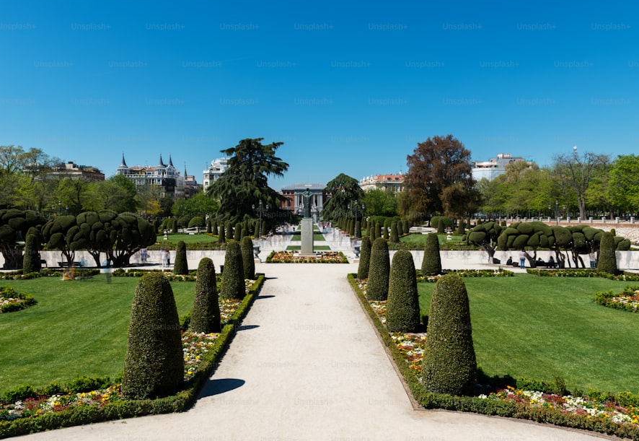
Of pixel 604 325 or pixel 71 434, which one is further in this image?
pixel 604 325

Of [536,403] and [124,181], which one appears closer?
[536,403]

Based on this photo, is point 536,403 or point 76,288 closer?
point 536,403

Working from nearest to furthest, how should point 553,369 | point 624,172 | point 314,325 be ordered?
1. point 553,369
2. point 314,325
3. point 624,172

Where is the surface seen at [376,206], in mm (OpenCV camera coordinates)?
(9603, -2295, 71319)

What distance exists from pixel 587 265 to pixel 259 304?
21.3 meters

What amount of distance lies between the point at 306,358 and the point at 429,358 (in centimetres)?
297

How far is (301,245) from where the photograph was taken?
28.0 metres

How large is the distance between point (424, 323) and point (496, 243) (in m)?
14.6

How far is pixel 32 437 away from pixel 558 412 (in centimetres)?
781

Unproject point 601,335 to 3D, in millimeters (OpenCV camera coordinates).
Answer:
(7233, 2951, 10891)

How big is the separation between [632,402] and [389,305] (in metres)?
5.32

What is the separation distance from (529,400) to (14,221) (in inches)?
931

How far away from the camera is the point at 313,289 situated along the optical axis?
16875 mm

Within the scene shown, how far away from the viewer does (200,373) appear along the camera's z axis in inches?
304

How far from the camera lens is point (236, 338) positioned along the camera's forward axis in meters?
10.5

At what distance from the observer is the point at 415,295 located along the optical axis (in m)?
10.9

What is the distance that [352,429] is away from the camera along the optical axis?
20.0ft

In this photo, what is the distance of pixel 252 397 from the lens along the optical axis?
23.4 ft

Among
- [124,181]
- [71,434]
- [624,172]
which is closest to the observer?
[71,434]

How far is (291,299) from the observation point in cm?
1495

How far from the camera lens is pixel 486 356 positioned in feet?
30.2

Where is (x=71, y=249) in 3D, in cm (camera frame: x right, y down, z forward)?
(-1237, 144, 2011)
